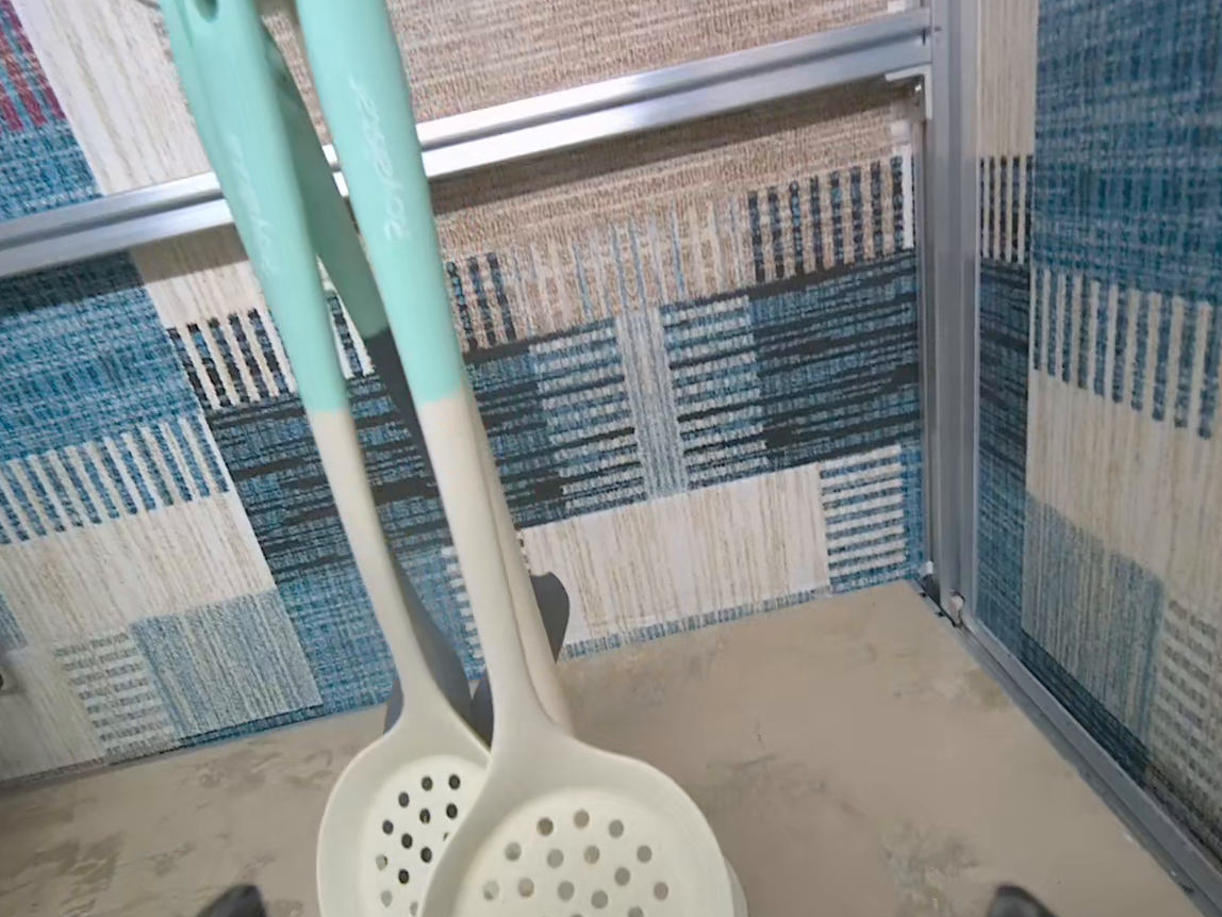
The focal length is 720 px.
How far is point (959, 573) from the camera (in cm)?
62.2
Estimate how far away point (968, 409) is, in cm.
55.8
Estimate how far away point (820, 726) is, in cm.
49.2
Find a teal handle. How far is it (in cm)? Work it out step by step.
Pixel: (344, 21)
Endpoints: (340, 158), (416, 138)
Apparent size = sqrt((416 - 340)^2 + (158 - 138)^2) = 79 px
True size ≈ 1.9 cm
Depth = focal length * true size / apparent size = 720 * 1.9 / 79 = 17.3 cm
